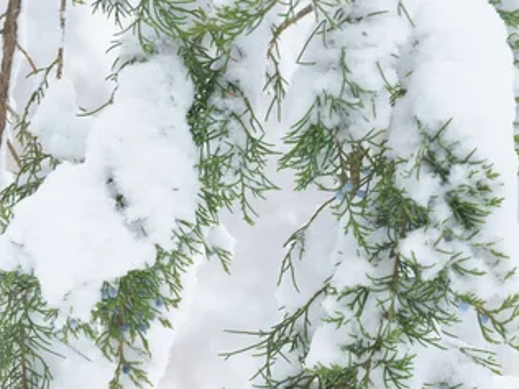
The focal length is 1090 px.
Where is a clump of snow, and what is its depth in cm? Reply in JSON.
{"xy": [112, 194], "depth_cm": 55.8}
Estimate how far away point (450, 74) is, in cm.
54.3
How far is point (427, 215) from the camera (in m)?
0.540
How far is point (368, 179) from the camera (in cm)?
56.9
